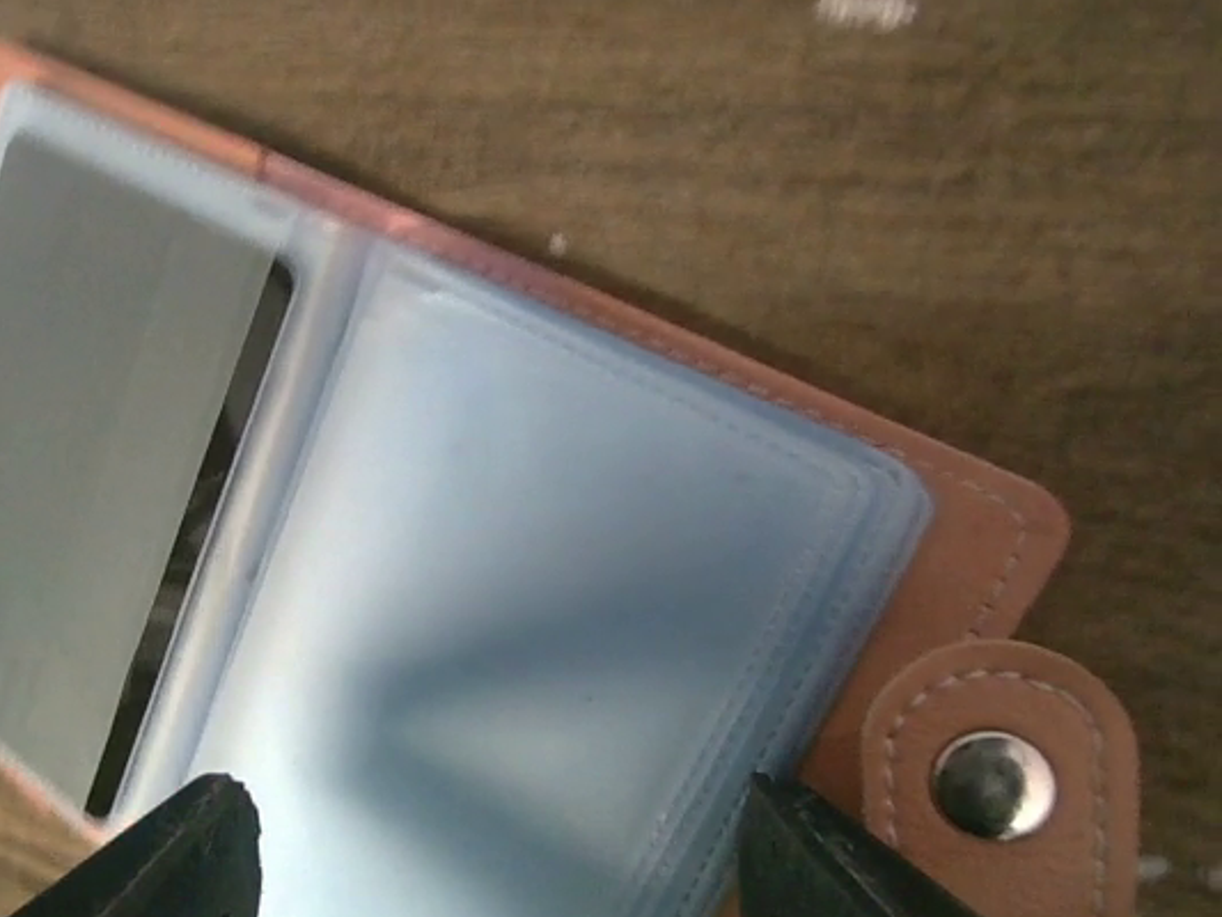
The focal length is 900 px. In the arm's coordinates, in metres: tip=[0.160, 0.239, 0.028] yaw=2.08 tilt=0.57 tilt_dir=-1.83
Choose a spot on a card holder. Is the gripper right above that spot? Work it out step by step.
Card holder: pixel (544, 569)
Where the gripper would land: (528, 809)
Gap right in the picture ≈ 0.002 m
Gap up in the picture ≈ 0.028 m
Picture right, in the arm's axes = (cos(yaw), sin(yaw)) = (cos(2.08), sin(2.08)) = (-0.487, 0.873)
Picture up, in the arm's axes = (-sin(yaw), cos(yaw)) = (-0.873, -0.487)
Move = gap right * picture right + gap up * picture up = 0.002 * (-0.487, 0.873) + 0.028 * (-0.873, -0.487) = (-0.025, -0.012) m
Target = tip + move = (0.160, 0.239) + (-0.025, -0.012) = (0.135, 0.227) m
Length of the move = sqrt((-0.025)^2 + (-0.012)^2) = 0.028 m
Lined up (within 0.02 m)? 0.028 >= 0.02, so no
